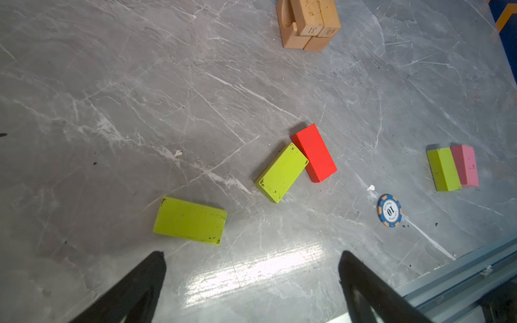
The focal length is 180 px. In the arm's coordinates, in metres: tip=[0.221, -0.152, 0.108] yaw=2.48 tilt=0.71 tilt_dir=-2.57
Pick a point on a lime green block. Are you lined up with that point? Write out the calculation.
Lime green block: pixel (187, 220)
Where the gripper would land if it went straight down: (223, 230)
Gap right in the image ≈ -0.035 m
Gap up in the image ≈ 0.013 m
Image right, in the arm's axes = (cos(yaw), sin(yaw)) = (cos(2.48), sin(2.48)) = (-0.789, 0.614)
Image up, in the arm's axes = (-sin(yaw), cos(yaw)) = (-0.614, -0.789)
Move = gap right * image right + gap up * image up = -0.035 * (-0.789, 0.614) + 0.013 * (-0.614, -0.789) = (0.020, -0.032) m
Target = tip + move = (0.221, -0.152) + (0.020, -0.032) = (0.241, -0.184) m
Distance to move = sqrt(0.020^2 + (-0.032)^2) = 0.038 m
Lined up (within 0.02 m)? 0.038 >= 0.02, so no
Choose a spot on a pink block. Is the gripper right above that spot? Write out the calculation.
Pink block: pixel (464, 156)
Where the gripper would land if it went straight down: (223, 230)
Gap right in the image ≈ 0.371 m
Gap up in the image ≈ 0.088 m
Image right, in the arm's axes = (cos(yaw), sin(yaw)) = (cos(2.48), sin(2.48)) = (-0.789, 0.614)
Image up, in the arm's axes = (-sin(yaw), cos(yaw)) = (-0.614, -0.789)
Move = gap right * image right + gap up * image up = 0.371 * (-0.789, 0.614) + 0.088 * (-0.614, -0.789) = (-0.347, 0.158) m
Target = tip + move = (0.221, -0.152) + (-0.347, 0.158) = (-0.126, 0.006) m
Distance to move = sqrt((-0.347)^2 + 0.158^2) = 0.381 m
Lined up (within 0.02 m)? 0.381 >= 0.02, so no
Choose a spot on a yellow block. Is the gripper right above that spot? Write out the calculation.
Yellow block: pixel (442, 164)
Where the gripper would land if it went straight down: (223, 230)
Gap right in the image ≈ 0.321 m
Gap up in the image ≈ 0.075 m
Image right, in the arm's axes = (cos(yaw), sin(yaw)) = (cos(2.48), sin(2.48)) = (-0.789, 0.614)
Image up, in the arm's axes = (-sin(yaw), cos(yaw)) = (-0.614, -0.789)
Move = gap right * image right + gap up * image up = 0.321 * (-0.789, 0.614) + 0.075 * (-0.614, -0.789) = (-0.299, 0.138) m
Target = tip + move = (0.221, -0.152) + (-0.299, 0.138) = (-0.078, -0.014) m
Distance to move = sqrt((-0.299)^2 + 0.138^2) = 0.329 m
Lined up (within 0.02 m)? 0.329 >= 0.02, so no
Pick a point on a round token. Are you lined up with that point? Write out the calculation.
Round token: pixel (388, 204)
Where the gripper would land if it went straight down: (223, 230)
Gap right in the image ≈ 0.222 m
Gap up in the image ≈ 0.021 m
Image right, in the arm's axes = (cos(yaw), sin(yaw)) = (cos(2.48), sin(2.48)) = (-0.789, 0.614)
Image up, in the arm's axes = (-sin(yaw), cos(yaw)) = (-0.614, -0.789)
Move = gap right * image right + gap up * image up = 0.222 * (-0.789, 0.614) + 0.021 * (-0.614, -0.789) = (-0.188, 0.120) m
Target = tip + move = (0.221, -0.152) + (-0.188, 0.120) = (0.033, -0.032) m
Distance to move = sqrt((-0.188)^2 + 0.120^2) = 0.223 m
Lined up (within 0.02 m)? 0.223 >= 0.02, so no
